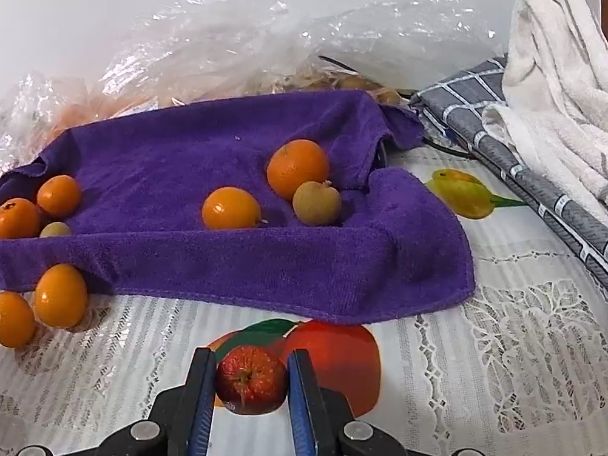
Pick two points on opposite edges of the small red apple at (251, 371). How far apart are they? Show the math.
True size ≈ 2.2 cm
Opposite edges: (251, 345), (251, 414)
Size in pixels = 414 - 345 = 69 px
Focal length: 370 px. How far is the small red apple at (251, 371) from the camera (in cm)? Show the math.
Distance from the camera = focal length × true size / size in pixels = 370 × 2.2 / 69 = 11.8 cm
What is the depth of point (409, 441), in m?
0.12
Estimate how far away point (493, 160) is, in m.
0.22
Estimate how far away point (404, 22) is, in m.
0.26
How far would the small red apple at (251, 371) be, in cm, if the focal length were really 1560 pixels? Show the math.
Distance from the camera = focal length × true size / size in pixels = 1560 × 2.2 / 69 = 49.7 cm
